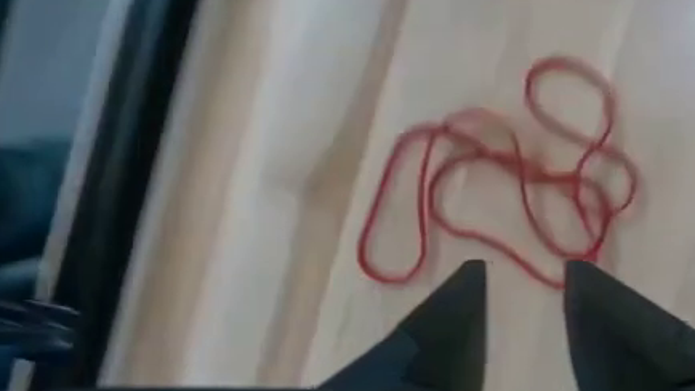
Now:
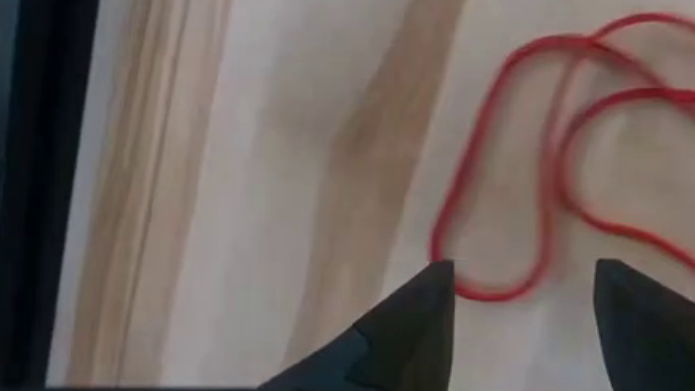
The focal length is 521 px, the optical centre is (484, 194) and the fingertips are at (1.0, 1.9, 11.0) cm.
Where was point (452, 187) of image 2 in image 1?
[370, 214]
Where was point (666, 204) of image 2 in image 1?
[491, 217]
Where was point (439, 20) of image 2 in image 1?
[363, 116]
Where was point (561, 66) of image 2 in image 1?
[428, 140]
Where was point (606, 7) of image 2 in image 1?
[451, 107]
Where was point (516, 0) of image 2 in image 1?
[403, 104]
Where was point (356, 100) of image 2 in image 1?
[315, 165]
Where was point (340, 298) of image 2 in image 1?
[305, 289]
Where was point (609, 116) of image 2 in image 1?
[457, 168]
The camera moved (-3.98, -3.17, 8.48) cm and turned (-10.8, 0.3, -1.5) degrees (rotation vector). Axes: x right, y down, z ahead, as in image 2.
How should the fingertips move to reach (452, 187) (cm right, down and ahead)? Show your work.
Match in image 1: (370, 214)
Lens distortion: small
Corrected for the turn = (370, 214) rotated by (10.8, -0.3, 1.5) degrees = (367, 112)
Parallax in x = 367 - 452 = -85 px
Pixels from centre = 367 - 484 = -117 px
Depth = (focal length · move right - pixels from centre · move ahead) / parallax = (521 · (-3.98) - (-117) · 8.48) / (-85) = (-2073.58 - (-992.16)) / (-85) = -1081.42 / (-85) = 12.7 cm
Right of the camera = (x - centre x) · depth / focal length = (452 - 484) · 12.7 / 521 = -0.8 cm
Down from the camera = (y - centre y) · depth / focal length = (187 - 194) · 12.7 / 521 = -0.2 cm
Offset = (right, down, depth) - fingertips = (-0.8, -0.2, 12.7) - (1.0, 1.9, 11.0) = (-1.8, -2.1, 1.7) cm
Between the fingers? no
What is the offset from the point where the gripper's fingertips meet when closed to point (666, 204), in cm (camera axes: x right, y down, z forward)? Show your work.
Match in image 1: (491, 217)
Lens distortion: small
Corrected for the turn = (491, 217) rotated by (10.8, -0.3, 1.5) degrees = (489, 118)
Parallax in x = 489 - 666 = -177 px
Pixels from centre = 489 - 484 = 5 px
Depth = (focal length · move right - pixels from centre · move ahead) / parallax = (521 · (-3.98) - 5 · 8.48) / (-177) = (-2073.58 - 42.4) / (-177) = -2115.98 / (-177) = 12.0 cm
Right of the camera = (x - centre x) · depth / focal length = (666 - 484) · 12.0 / 521 = 4.2 cm
Down from the camera = (y - centre y) · depth / focal length = (204 - 194) · 12.0 / 521 = 0.2 cm
Offset = (right, down, depth) - fingertips = (4.2, 0.2, 12.0) - (1.0, 1.9, 11.0) = (3.2, -1.7, 1.0) cm
Between the fingers? maybe
